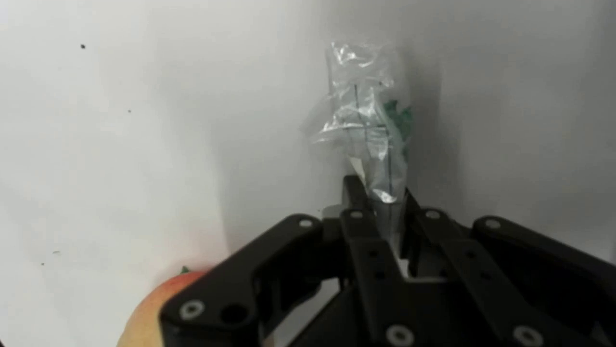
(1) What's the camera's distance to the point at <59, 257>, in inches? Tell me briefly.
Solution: Relative to the camera, the point at <59, 257> sits at a depth of 7.4 inches.
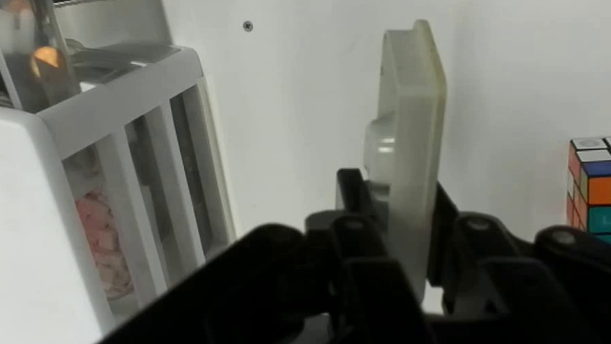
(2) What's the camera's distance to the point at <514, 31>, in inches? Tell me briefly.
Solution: Relative to the camera, the point at <514, 31> sits at a depth of 12.6 inches.
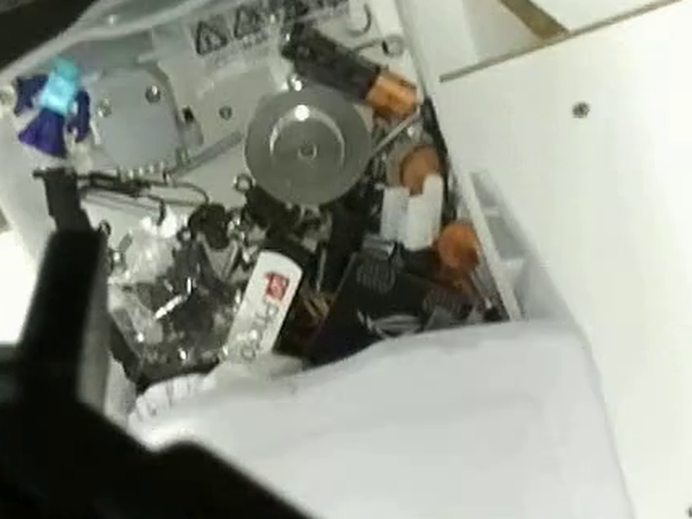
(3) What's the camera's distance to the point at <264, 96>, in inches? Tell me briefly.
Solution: Relative to the camera, the point at <264, 96> sits at a depth of 16.2 inches.
